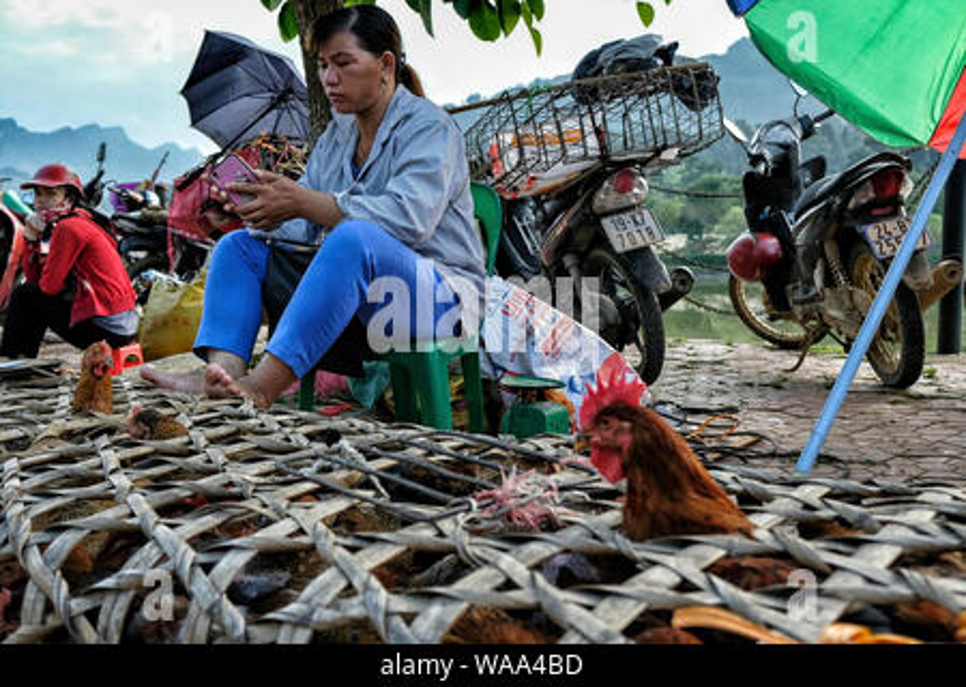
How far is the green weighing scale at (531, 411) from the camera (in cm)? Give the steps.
Opposite edges: (500, 423), (571, 423)
Physical size ~ 19.3 cm
Size in pixels = 571 - 500 = 71 px
Focal length ~ 740 px
Distance from the camera = focal length * physical size / size in pixels = 740 * 19.3 / 71 = 201.2 cm
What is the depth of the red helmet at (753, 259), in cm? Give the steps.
Opposite edges: (726, 256), (781, 256)
Physical size ~ 28.4 cm
Size in pixels = 781 - 726 = 55 px
Distance from the camera = focal length * physical size / size in pixels = 740 * 28.4 / 55 = 382.1 cm
